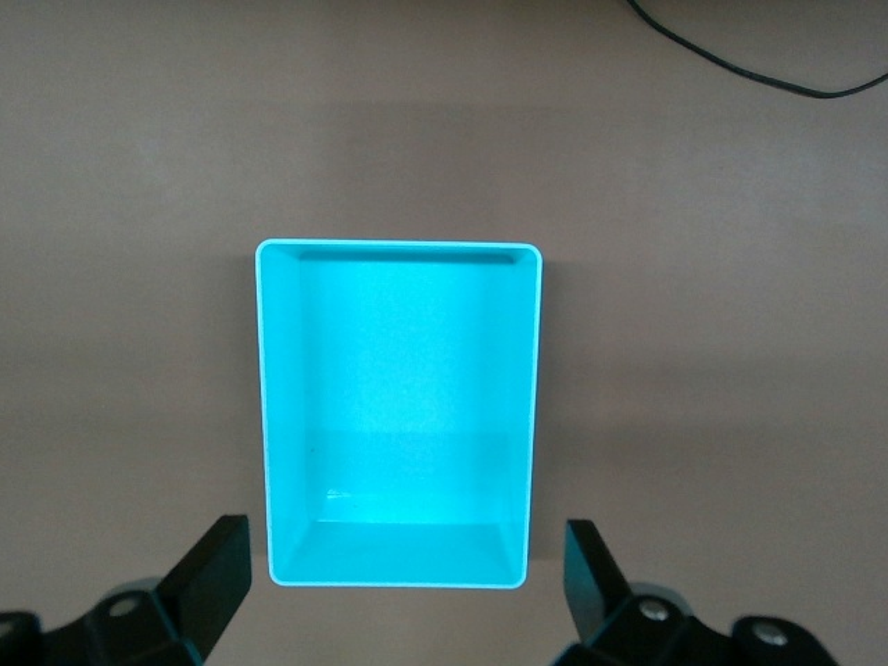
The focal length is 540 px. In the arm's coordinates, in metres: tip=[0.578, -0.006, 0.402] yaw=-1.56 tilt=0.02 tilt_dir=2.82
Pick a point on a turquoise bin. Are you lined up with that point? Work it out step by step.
Turquoise bin: pixel (398, 416)
Where the gripper would land: (436, 338)
Offset right in the picture ~ -0.041 m
Offset up in the picture ~ -0.084 m
Picture right, in the arm's axes = (cos(yaw), sin(yaw)) = (cos(-1.56), sin(-1.56)) = (0.011, -1.000)
Picture up, in the arm's axes = (-sin(yaw), cos(yaw)) = (1.000, 0.011)
Move = offset right * picture right + offset up * picture up = -0.041 * (0.011, -1.000) + (-0.084) * (1.000, 0.011) = (-0.084, 0.040) m
Target = tip + move = (0.578, -0.006) + (-0.084, 0.040) = (0.494, 0.034) m
Distance to move = sqrt((-0.084)**2 + 0.040**2) = 0.093 m
Lined up (within 0.02 m)? 0.093 >= 0.02, so no
